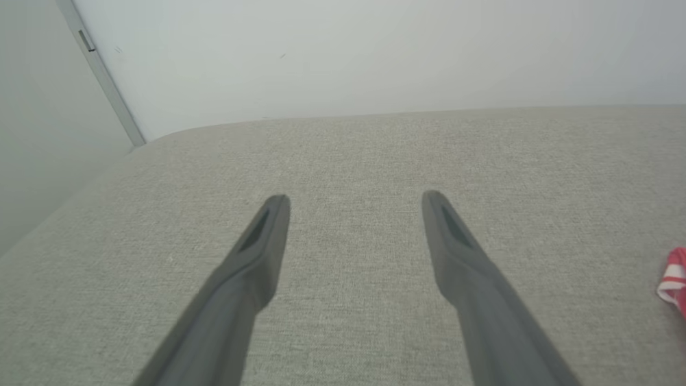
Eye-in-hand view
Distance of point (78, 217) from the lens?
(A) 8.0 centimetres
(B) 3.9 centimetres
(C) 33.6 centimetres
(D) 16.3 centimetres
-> C
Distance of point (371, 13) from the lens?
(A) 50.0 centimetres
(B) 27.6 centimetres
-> A
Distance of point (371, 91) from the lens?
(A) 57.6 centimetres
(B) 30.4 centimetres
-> A
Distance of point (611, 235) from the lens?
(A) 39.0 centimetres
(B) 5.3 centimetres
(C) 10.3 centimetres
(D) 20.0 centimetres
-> D
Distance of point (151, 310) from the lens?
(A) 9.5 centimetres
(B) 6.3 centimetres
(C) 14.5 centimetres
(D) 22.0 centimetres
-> D
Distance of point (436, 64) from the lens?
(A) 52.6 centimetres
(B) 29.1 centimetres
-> A
